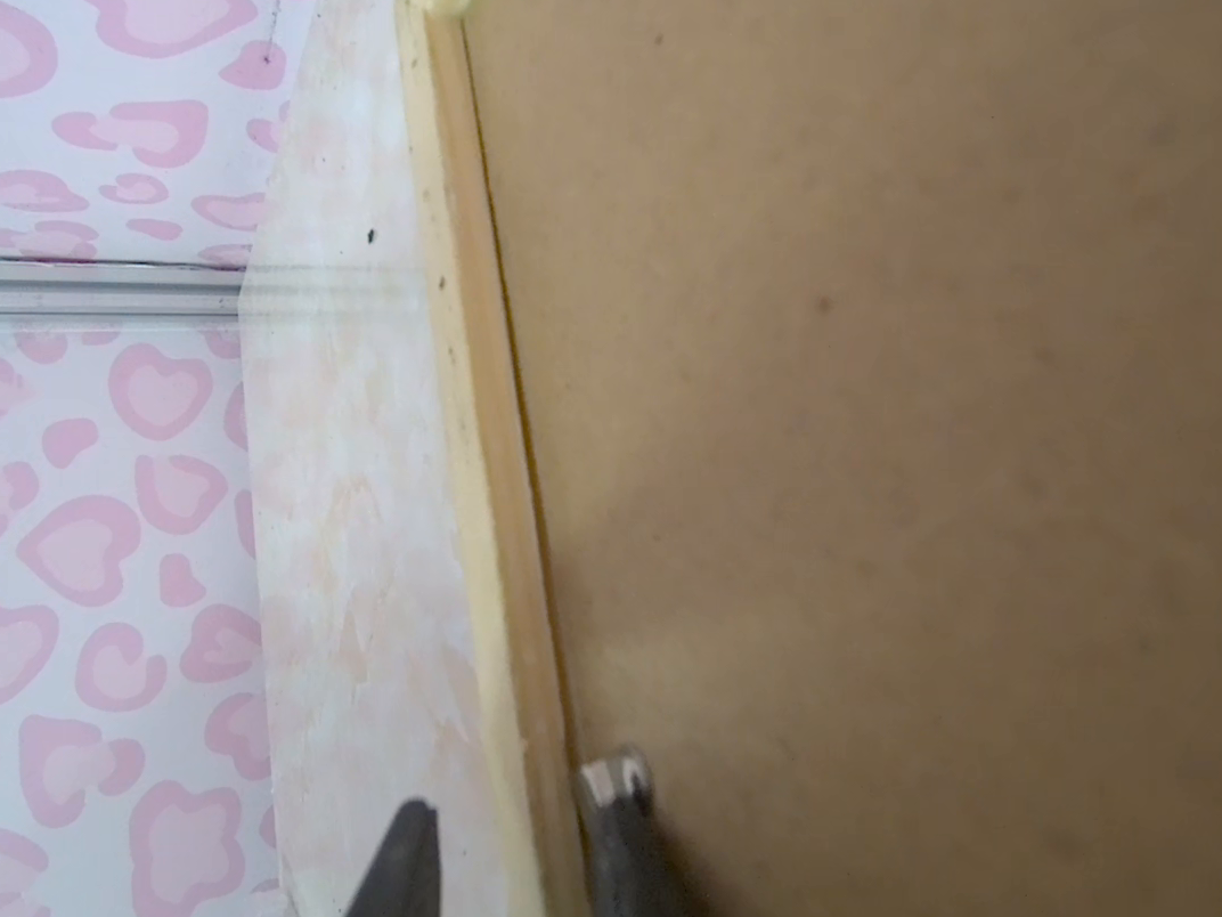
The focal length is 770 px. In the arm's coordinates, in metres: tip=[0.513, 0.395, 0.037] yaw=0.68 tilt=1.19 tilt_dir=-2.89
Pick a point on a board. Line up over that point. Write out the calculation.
Board: at (1084, 431)
Where the gripper would land: (582, 820)
Error right in the image ≈ 0.054 m
Error up in the image ≈ 0.052 m
Image right, in the arm's axes = (cos(yaw), sin(yaw)) = (cos(0.68), sin(0.68)) = (0.778, 0.629)
Image up, in the arm's axes = (-sin(yaw), cos(yaw)) = (-0.629, 0.778)
Move = error right × image right + error up × image up = 0.054 × (0.778, 0.629) + 0.052 × (-0.629, 0.778) = (0.009, 0.074) m
Target = tip + move = (0.513, 0.395) + (0.009, 0.074) = (0.522, 0.469) m
Distance to move = √(0.009² + 0.074²) = 0.075 m
Already lined up (within 0.02 m)? 0.075 ≥ 0.02, so no
